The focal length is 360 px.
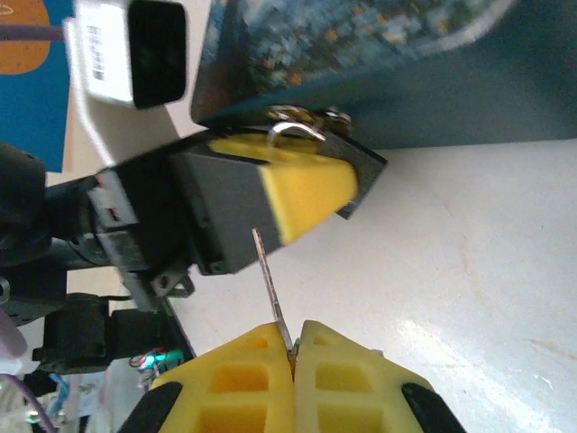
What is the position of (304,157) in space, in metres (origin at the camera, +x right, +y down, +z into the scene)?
(0.007, -0.025, 0.148)

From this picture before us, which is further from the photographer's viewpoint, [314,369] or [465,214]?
[465,214]

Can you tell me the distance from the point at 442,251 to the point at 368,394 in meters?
0.117

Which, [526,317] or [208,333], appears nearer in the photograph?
[526,317]

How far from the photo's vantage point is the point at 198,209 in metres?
0.160

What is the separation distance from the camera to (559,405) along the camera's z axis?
0.122 m

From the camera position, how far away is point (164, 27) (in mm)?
154

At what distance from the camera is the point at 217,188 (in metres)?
0.149

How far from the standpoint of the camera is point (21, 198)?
0.560 feet

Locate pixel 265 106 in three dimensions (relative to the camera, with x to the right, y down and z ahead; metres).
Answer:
(-0.009, -0.045, 0.145)

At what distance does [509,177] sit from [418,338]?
84mm

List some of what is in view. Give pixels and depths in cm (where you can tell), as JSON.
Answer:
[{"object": "padlock", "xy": [294, 132], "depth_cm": 15.7}, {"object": "key", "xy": [268, 280]}]

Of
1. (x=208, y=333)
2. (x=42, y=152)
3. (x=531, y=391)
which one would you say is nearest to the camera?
(x=531, y=391)

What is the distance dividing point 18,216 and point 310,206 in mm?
142

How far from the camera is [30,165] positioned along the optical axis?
180 mm

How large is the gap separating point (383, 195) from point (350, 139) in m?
0.055

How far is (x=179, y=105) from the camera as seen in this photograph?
1.629 feet

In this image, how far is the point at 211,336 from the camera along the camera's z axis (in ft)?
1.212
